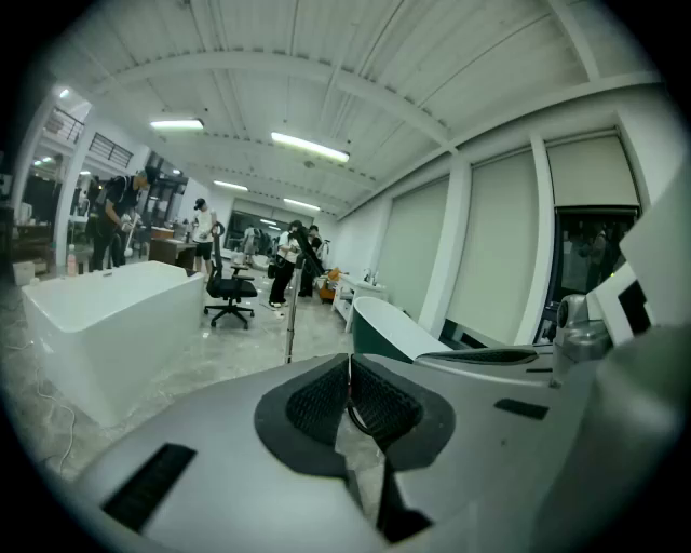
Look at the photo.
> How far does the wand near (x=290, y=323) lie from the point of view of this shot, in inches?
32.8 in
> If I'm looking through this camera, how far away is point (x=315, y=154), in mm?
2773 mm
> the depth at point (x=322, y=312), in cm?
301.5 cm
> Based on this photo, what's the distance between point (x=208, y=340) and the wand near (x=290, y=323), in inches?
46.3 in
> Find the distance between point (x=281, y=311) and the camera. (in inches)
99.1 in
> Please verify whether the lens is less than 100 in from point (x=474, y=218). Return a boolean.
true
